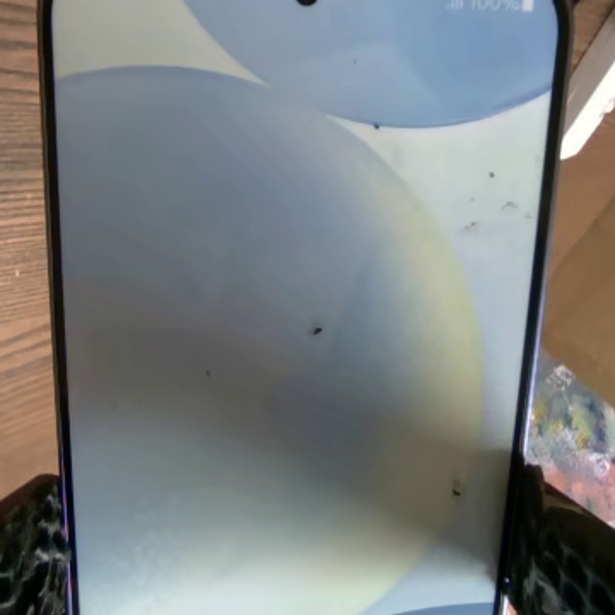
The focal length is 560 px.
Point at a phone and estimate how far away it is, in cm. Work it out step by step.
Pixel: (301, 144)
Edges: (53, 307), (540, 307)
Span in pixels = 540 - 53 = 487 px
Actual span ≈ 7.1 cm
Distance from the camera = focal length × actual span / span in pixels = 560 × 7.1 / 487 = 8.2 cm
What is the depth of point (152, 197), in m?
0.076
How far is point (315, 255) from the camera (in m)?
0.079
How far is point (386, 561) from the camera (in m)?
0.093
